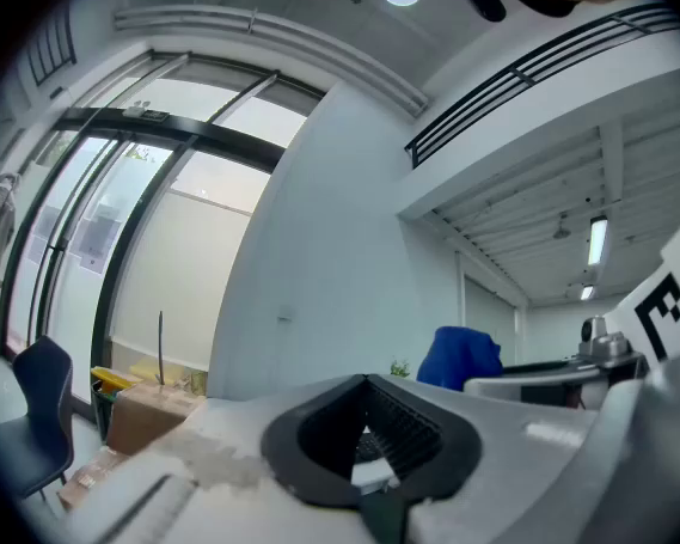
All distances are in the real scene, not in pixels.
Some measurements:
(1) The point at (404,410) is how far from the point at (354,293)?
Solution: 125.2 cm
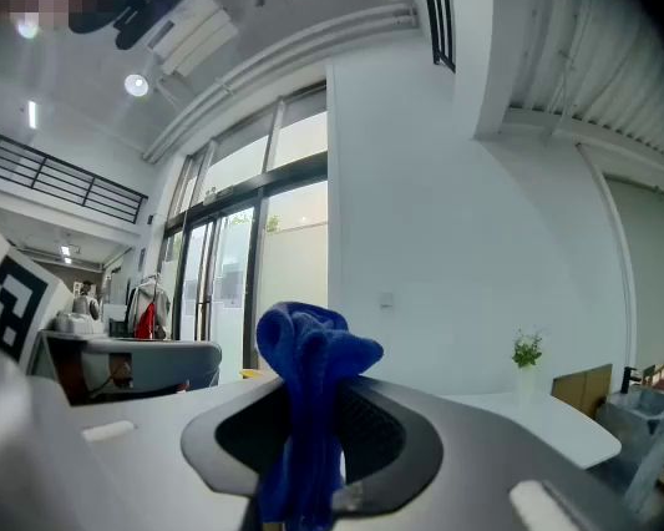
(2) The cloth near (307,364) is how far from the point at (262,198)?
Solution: 223.7 cm
